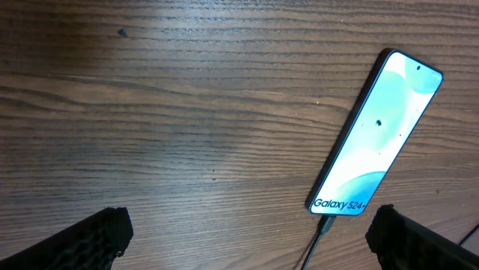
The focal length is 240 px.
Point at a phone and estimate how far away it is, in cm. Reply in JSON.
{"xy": [403, 82], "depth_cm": 19.7}
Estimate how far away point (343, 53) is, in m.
0.18
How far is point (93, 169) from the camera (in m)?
0.15
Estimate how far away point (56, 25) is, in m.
0.12
